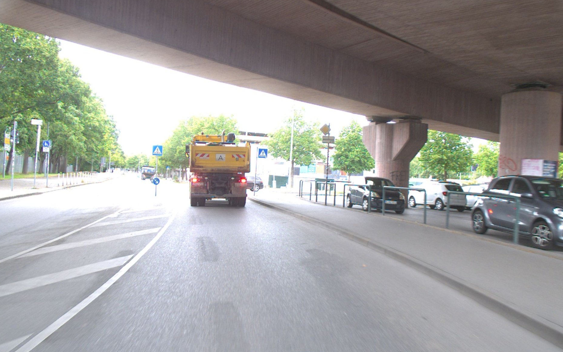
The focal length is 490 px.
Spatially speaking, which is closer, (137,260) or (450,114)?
(137,260)

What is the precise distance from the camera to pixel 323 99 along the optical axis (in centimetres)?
2466

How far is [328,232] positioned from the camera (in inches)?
504

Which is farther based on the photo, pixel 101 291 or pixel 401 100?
pixel 401 100

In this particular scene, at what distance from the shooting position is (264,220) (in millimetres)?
15663

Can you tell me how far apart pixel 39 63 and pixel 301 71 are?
16640 mm

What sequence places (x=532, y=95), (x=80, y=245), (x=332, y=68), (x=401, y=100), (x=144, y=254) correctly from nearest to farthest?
(x=144, y=254), (x=80, y=245), (x=532, y=95), (x=332, y=68), (x=401, y=100)

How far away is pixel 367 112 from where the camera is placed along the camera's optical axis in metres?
27.7

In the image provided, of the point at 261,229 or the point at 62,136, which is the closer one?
the point at 261,229

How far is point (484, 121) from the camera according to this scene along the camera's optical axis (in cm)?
2956

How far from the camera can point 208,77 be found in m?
22.2

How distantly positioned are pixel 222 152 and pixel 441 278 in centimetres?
1440

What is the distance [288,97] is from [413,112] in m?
6.94

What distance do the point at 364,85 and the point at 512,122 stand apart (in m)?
8.24

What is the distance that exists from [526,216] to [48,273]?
966cm

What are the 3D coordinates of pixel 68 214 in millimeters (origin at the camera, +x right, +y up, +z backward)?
(-7367, -1252, -16963)

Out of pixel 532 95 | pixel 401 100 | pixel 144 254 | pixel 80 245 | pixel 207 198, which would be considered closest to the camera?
pixel 144 254

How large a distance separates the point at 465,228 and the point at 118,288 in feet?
34.6

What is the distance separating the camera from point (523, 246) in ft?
32.6

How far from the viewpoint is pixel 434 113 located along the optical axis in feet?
89.7

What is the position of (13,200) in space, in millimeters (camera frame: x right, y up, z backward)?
(-12578, -1103, -22963)

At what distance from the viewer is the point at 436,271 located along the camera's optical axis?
288 inches

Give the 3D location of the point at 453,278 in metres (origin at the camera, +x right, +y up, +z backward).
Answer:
(2.39, -1.36, -6.77)
